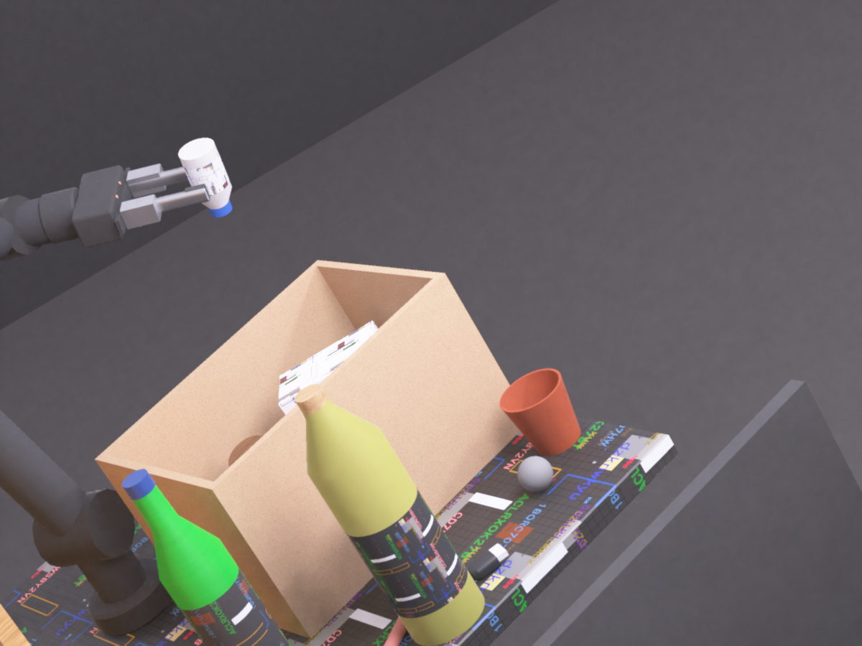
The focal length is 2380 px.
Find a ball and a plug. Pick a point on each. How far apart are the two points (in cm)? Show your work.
Ball: at (535, 474), depth ~ 263.4 cm
Plug: at (487, 563), depth ~ 256.0 cm
Offset across the image ~ 10.6 cm
Depth offset = 263.4 - 256.0 = 7.4 cm
Straight-line distance = sqrt(offset across the image**2 + depth offset**2) = sqrt(10.6**2 + 7.4**2) = 12.9 cm
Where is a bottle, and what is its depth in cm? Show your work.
Location: (202, 575)
Edge pixels: (166, 589), (225, 549)
Span in pixels = sqrt((225 - 166)**2 + (589 - 549)**2) = 71 px
Actual span ~ 7.4 cm
Depth = focal length * actual span / span in pixels = 2380 * 7.4 / 71 = 248.1 cm
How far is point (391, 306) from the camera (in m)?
2.834
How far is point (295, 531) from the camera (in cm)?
261.3
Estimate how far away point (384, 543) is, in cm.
244.1
